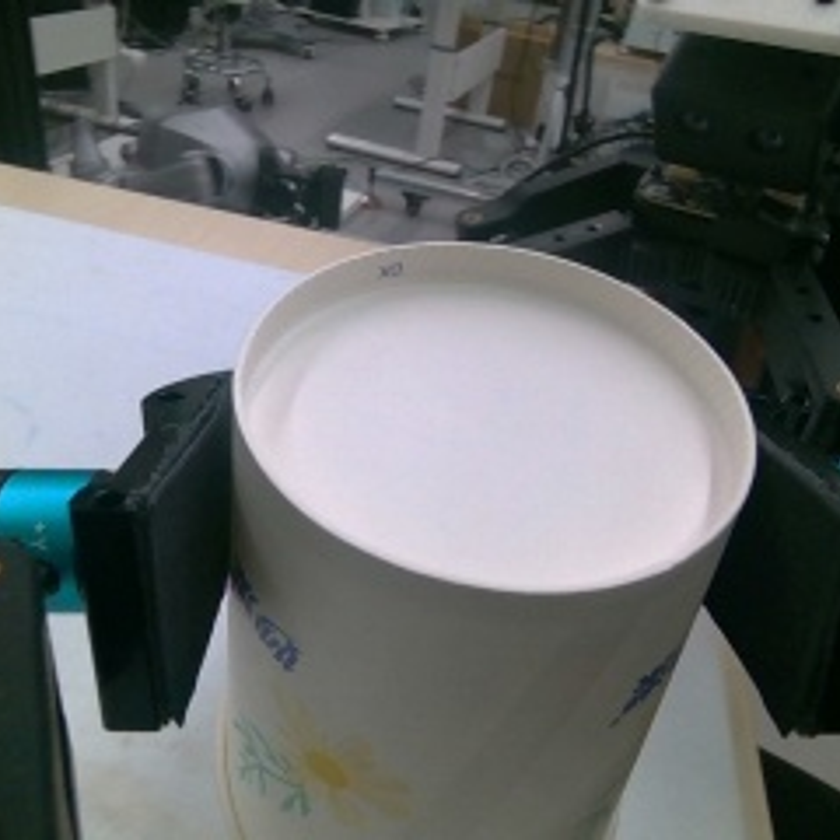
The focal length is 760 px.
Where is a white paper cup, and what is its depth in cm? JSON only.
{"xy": [495, 442], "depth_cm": 8.9}
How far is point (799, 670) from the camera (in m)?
0.080
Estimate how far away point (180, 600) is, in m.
0.081
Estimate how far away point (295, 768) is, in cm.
9.4
